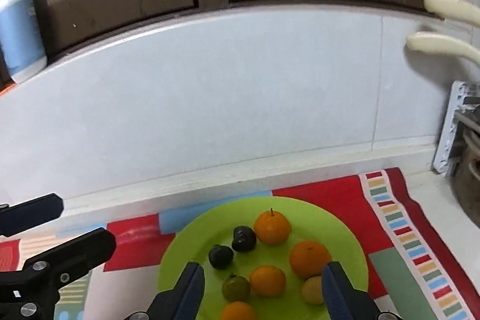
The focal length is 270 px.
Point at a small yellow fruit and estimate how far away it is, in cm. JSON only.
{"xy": [312, 291], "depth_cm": 23.6}
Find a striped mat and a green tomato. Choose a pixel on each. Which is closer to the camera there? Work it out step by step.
Striped mat: at (402, 239), depth ≈ 29.6 cm
Green tomato: at (236, 288), depth ≈ 24.2 cm
Compare the depths: 24.2 < 29.6
Answer: green tomato
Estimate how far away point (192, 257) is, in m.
0.29
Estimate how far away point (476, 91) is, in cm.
28.5
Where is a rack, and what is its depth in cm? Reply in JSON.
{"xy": [449, 127], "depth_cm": 31.8}
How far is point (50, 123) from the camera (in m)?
0.25
